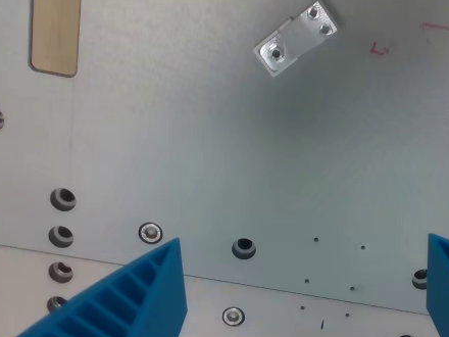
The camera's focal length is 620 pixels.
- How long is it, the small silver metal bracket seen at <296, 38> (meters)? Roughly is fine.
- Roughly 0.05m.
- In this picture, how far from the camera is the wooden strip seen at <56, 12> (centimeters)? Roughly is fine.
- Around 40cm.
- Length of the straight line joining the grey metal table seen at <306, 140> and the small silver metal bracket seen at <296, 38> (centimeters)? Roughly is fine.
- 8cm or so.
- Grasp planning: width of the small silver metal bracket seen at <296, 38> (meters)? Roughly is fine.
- I'd put it at 0.02m.
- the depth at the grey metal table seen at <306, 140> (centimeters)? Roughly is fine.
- I'd say 44cm.
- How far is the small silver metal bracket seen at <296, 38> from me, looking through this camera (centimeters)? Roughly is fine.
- Its depth is about 39cm.
